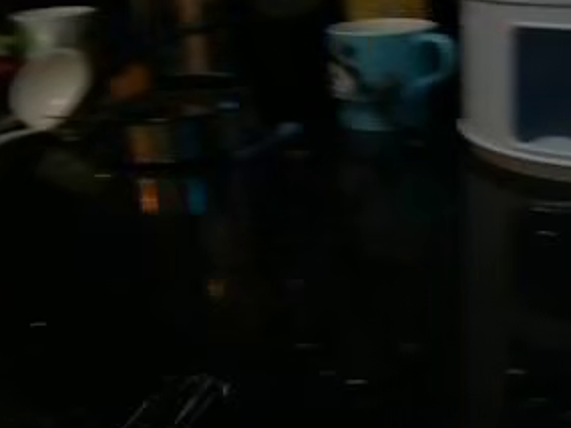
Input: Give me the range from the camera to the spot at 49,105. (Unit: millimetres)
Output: approximately 794 mm
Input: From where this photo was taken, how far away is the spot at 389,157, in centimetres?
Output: approximately 61.3 cm
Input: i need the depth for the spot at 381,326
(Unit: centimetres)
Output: approximately 37.0 cm
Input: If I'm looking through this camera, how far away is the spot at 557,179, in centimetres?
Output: approximately 53.5 cm
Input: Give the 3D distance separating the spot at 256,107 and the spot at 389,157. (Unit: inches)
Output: approximately 5.5 in
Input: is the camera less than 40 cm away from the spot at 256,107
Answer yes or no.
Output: no
